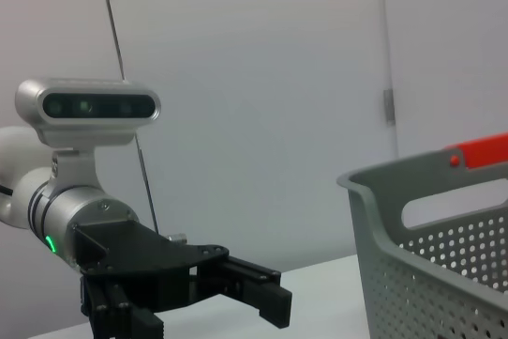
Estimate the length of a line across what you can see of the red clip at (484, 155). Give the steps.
Actual size ≈ 2.5 cm
Opposite edges: (480, 138), (487, 165)
Size in the image = √((487 − 480)² + (165 − 138)²) = 28 px
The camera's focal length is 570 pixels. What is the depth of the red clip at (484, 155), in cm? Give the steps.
Depth = focal length × actual size / size in the image = 570 × 2.5 / 28 = 50.9 cm
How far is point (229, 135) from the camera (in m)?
0.801
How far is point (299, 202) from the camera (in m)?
0.843
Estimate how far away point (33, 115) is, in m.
0.377
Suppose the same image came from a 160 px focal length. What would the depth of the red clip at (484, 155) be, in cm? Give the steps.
Depth = focal length × actual size / size in the image = 160 × 2.5 / 28 = 14.3 cm
